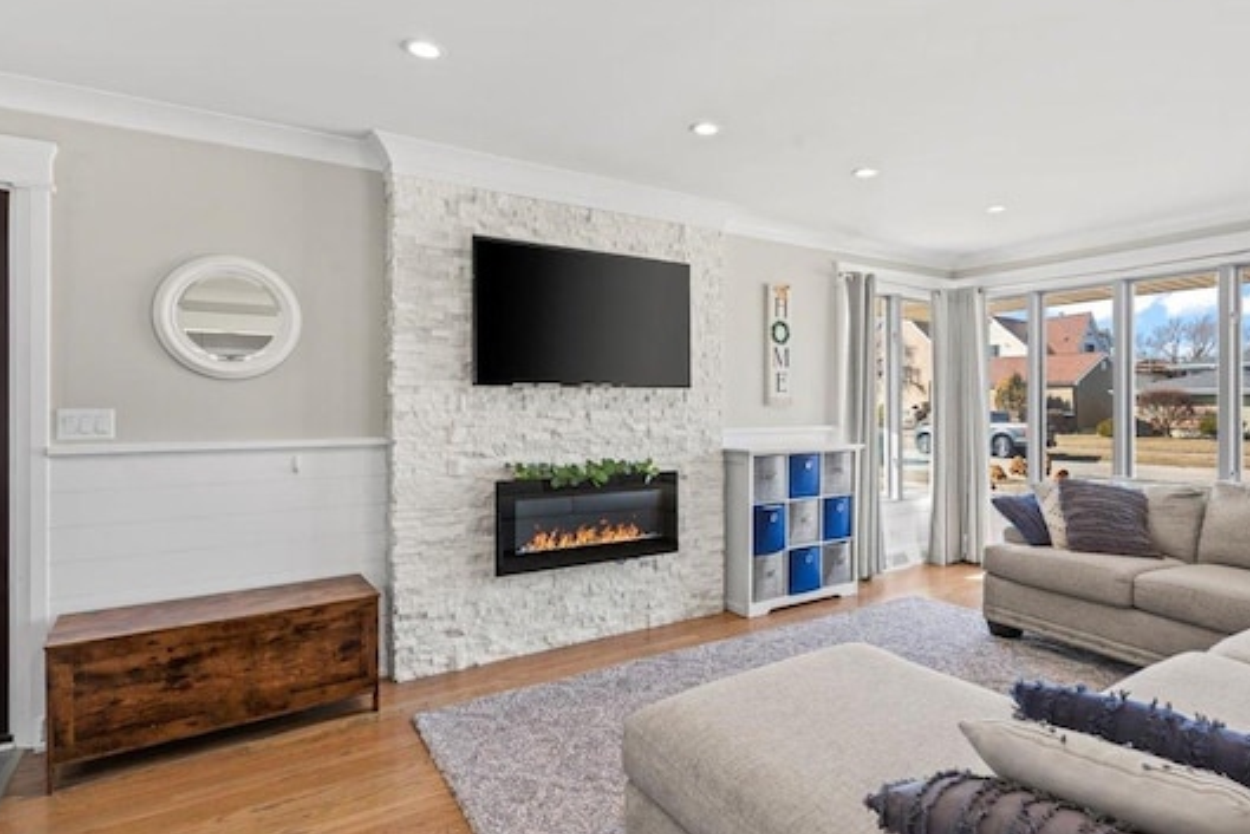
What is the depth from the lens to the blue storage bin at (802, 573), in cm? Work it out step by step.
Opposite edges: (805, 547), (804, 593)
Physical size across the view ≈ 30.1 cm
Size in pixels = √((805 − 804)² + (593 − 547)²) = 46 px
Focal length ≈ 740 px
Depth = focal length × physical size / size in pixels = 740 × 30.1 / 46 = 484.2 cm
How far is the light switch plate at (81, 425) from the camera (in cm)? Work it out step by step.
Opposite edges: (54, 425), (116, 424)
Physical size across the view ≈ 25.0 cm
Size in pixels = √((116 − 54)² + (425 − 424)²) = 62 px
Depth = focal length × physical size / size in pixels = 740 × 25.0 / 62 = 298.4 cm
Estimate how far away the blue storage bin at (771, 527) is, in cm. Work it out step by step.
Opposite edges: (769, 504), (769, 554)
Physical size across the view ≈ 31.1 cm
Size in pixels = 554 − 504 = 50 px
Depth = focal length × physical size / size in pixels = 740 × 31.1 / 50 = 460.3 cm
